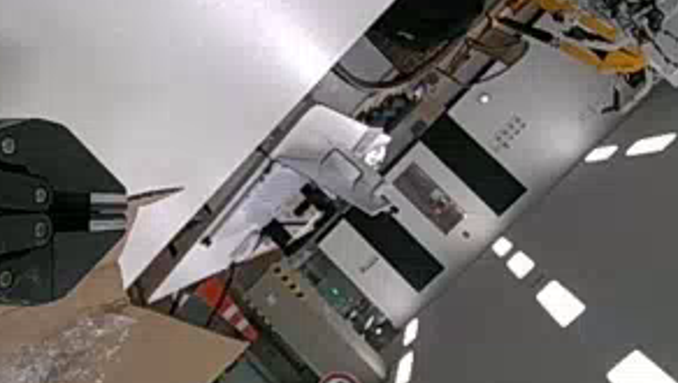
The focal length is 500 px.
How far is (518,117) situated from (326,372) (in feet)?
20.391

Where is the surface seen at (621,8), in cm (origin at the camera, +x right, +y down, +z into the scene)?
(185.2, -120.6, 336.8)

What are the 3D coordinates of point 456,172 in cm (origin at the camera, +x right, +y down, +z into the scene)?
(240.4, -37.5, 1042.2)

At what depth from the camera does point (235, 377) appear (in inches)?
476.70

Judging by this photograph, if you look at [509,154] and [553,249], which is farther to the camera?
[509,154]

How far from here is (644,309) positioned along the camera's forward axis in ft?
12.177

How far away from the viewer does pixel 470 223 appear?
10.329 meters

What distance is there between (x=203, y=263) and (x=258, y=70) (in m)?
0.917

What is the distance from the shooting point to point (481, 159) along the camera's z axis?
1032.3 cm

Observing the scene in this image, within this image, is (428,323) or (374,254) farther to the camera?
(374,254)

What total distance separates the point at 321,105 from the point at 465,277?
9.247 m

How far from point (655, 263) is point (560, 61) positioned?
6.907 meters

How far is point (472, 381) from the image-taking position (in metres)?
5.201

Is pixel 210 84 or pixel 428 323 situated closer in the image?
pixel 210 84

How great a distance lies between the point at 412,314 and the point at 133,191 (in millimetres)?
10571

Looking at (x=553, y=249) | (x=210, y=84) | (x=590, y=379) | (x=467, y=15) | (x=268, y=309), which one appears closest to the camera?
(x=210, y=84)

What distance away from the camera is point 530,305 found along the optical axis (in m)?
5.700

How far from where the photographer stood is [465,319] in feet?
24.306

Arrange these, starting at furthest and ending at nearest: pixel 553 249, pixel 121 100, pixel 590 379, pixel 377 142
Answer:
pixel 553 249 > pixel 590 379 > pixel 377 142 > pixel 121 100

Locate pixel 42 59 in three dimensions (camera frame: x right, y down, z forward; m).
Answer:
(-0.156, -0.070, 0.263)

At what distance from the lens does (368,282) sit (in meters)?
10.752

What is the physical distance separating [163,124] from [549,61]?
10.933 metres

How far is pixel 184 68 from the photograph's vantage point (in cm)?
35.9
